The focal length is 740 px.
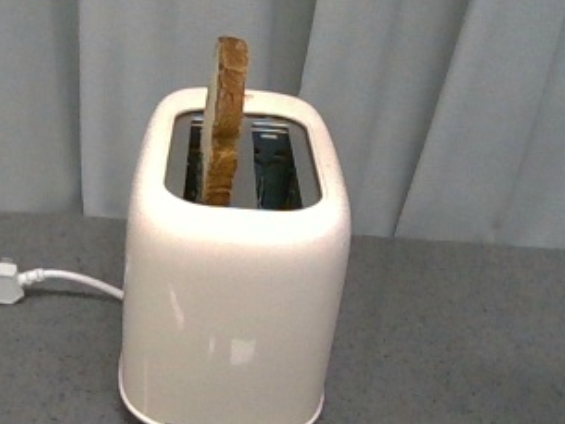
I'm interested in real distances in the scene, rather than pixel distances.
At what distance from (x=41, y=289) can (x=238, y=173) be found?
0.798 ft

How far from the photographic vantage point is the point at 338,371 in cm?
54.9

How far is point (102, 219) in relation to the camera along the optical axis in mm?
712

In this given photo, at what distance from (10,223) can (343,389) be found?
361 millimetres

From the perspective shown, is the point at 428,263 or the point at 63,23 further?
the point at 428,263

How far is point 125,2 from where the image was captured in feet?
2.069

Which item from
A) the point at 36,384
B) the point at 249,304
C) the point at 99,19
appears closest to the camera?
the point at 249,304

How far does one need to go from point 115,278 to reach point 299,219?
26.7 centimetres

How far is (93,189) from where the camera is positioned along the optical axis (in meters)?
0.706

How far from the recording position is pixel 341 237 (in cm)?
41.7

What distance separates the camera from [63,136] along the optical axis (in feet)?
2.260

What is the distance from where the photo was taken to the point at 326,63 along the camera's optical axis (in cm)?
65.8

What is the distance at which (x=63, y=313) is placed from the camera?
0.565 meters

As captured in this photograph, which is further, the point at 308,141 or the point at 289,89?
the point at 289,89

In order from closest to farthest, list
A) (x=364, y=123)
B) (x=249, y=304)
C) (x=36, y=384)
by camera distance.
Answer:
(x=249, y=304) → (x=36, y=384) → (x=364, y=123)

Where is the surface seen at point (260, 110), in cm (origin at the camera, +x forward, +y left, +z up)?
(53.1, 1.7, 7.0)

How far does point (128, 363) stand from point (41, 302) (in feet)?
0.542

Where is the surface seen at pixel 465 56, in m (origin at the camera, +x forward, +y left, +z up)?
(0.646, -0.148, 0.126)

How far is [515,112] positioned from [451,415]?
28.7 centimetres

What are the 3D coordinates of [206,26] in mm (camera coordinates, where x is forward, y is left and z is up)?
(640, 66, 155)

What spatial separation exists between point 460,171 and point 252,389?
354 mm

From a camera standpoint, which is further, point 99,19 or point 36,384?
point 99,19

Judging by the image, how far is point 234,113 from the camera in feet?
1.300
